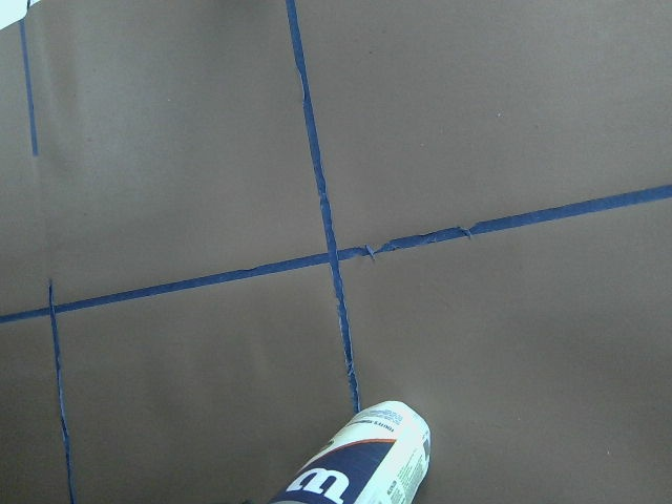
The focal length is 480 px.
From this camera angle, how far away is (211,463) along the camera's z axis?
526 millimetres

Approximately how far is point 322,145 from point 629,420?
0.356 metres

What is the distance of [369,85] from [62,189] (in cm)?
41.9

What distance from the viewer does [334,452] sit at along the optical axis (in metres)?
0.340

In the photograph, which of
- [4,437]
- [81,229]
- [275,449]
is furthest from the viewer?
[4,437]

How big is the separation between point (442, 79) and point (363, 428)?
0.309m

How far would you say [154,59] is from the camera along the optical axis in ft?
1.848

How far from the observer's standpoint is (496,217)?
0.419 meters

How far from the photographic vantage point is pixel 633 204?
38.0 cm

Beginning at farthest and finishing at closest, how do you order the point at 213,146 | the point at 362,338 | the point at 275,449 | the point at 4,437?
1. the point at 4,437
2. the point at 213,146
3. the point at 275,449
4. the point at 362,338

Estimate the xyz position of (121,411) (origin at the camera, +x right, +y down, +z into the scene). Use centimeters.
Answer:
(-25.6, 19.2, 57.6)

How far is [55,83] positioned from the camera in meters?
0.626

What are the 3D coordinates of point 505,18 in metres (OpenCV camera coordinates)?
(0.147, -0.201, 0.418)

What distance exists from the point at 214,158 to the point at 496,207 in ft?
0.983

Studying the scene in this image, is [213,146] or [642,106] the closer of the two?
[642,106]

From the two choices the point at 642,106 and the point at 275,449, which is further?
the point at 275,449

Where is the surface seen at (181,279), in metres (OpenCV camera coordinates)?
(-0.175, 0.033, 0.545)

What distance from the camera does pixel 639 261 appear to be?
0.377 metres

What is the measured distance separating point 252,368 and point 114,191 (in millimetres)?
275

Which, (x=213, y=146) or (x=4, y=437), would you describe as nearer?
(x=213, y=146)

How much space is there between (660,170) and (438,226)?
0.577 ft

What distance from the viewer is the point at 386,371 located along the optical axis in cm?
45.3

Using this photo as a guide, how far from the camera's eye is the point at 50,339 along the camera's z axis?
62.2 centimetres
